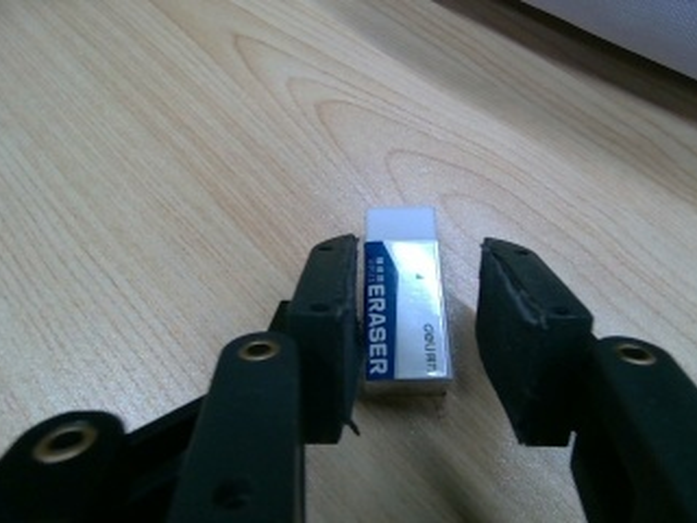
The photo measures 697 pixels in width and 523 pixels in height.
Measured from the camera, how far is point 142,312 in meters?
0.117

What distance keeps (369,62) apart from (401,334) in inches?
4.20

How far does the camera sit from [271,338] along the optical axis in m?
0.070

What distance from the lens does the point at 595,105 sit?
142 mm

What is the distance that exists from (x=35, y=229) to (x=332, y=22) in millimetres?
115

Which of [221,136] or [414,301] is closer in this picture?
[414,301]

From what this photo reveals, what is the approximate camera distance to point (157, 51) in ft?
0.542

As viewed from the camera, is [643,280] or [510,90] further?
[510,90]

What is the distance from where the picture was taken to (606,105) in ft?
0.465

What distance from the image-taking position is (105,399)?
107 millimetres

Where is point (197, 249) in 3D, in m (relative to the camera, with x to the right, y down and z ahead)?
(-0.039, -0.003, 0.124)

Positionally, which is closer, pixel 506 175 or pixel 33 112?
pixel 506 175

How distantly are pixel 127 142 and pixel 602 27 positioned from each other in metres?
0.141

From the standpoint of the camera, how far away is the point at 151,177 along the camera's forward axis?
0.137 meters

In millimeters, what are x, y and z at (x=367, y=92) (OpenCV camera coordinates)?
(6, -53, 150)

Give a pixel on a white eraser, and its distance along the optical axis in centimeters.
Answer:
(406, 299), 8.9 centimeters

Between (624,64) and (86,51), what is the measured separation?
182 mm

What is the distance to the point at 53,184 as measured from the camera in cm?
13.8
